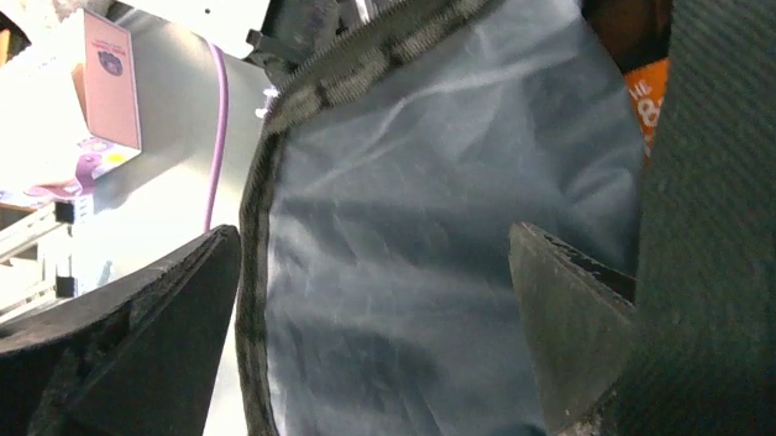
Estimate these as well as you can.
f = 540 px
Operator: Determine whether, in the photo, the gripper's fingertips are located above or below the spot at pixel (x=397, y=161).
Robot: Below.
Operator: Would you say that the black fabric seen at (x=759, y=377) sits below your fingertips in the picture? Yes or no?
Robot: Yes.
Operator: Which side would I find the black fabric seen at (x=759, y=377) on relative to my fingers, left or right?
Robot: Right.
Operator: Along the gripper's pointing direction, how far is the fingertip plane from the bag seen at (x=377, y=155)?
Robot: About 6 cm.
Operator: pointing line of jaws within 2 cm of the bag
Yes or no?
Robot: No.
